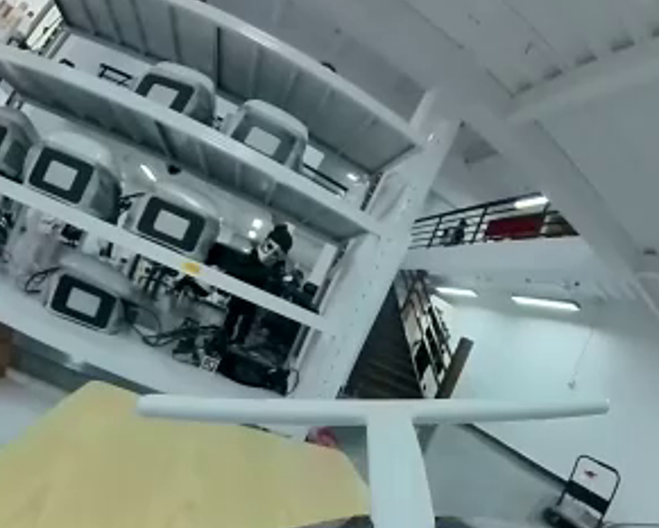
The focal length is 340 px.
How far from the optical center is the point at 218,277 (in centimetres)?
111.6

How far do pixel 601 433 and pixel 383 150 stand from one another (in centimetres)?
366.2

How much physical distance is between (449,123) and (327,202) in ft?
3.72

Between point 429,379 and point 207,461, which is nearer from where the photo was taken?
point 207,461

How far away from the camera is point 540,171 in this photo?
2096 mm

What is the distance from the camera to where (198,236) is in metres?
1.28

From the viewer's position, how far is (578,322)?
364.9cm

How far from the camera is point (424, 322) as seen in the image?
497.0 cm

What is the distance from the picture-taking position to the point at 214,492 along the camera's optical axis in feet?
1.33

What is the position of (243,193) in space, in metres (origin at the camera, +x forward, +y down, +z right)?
(1.701, -0.341, -0.412)

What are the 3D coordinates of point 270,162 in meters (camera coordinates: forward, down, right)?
(1.160, -0.335, -0.194)

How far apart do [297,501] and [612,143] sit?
255.2 centimetres

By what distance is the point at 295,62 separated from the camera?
1.22 meters

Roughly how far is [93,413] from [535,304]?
4.99m

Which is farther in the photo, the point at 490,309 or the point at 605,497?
the point at 490,309

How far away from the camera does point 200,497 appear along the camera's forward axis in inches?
15.16

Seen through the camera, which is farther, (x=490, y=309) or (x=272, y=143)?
(x=490, y=309)
